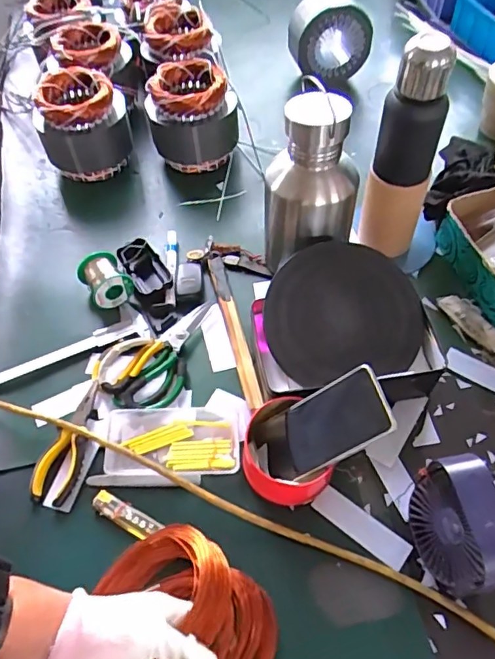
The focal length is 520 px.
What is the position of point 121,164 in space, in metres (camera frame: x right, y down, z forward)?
(-0.222, -0.293, 0.926)

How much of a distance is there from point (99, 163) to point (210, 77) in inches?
9.62

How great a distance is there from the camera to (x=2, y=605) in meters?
0.380

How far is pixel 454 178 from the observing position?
793mm

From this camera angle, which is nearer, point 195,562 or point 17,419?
point 195,562

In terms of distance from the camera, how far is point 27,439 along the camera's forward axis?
635 millimetres

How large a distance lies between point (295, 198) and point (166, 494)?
1.312ft

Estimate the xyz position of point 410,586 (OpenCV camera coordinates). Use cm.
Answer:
(16.7, 26.3, 53.2)

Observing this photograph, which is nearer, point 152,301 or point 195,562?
point 195,562

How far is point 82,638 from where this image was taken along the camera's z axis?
15.74 inches

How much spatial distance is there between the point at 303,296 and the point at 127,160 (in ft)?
1.556

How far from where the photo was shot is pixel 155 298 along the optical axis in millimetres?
741

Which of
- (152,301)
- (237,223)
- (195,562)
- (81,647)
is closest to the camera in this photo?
(81,647)

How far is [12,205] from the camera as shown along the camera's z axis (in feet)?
2.948

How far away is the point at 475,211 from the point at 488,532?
50.8cm

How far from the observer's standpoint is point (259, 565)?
54.8cm

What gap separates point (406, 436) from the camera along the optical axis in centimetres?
63.3

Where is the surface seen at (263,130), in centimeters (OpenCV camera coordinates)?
(3.0, -37.7, 98.6)

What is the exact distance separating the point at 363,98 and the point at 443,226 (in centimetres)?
45.5

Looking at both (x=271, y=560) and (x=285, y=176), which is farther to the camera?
(x=285, y=176)

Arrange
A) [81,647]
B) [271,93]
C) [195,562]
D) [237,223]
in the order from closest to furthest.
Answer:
[81,647] → [195,562] → [237,223] → [271,93]

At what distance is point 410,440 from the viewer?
2.076ft

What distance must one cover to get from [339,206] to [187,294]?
0.244 metres
